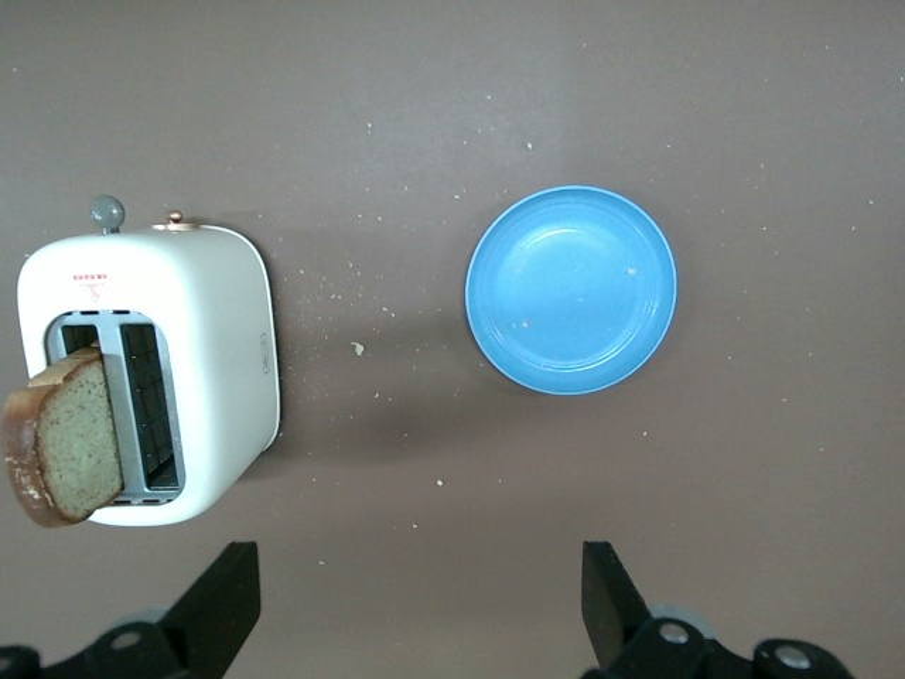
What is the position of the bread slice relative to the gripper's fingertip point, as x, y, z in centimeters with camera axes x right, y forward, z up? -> (-24.3, 18.4, -0.6)
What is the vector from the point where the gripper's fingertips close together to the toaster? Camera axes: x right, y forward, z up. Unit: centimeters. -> (-18.8, 21.4, 9.6)
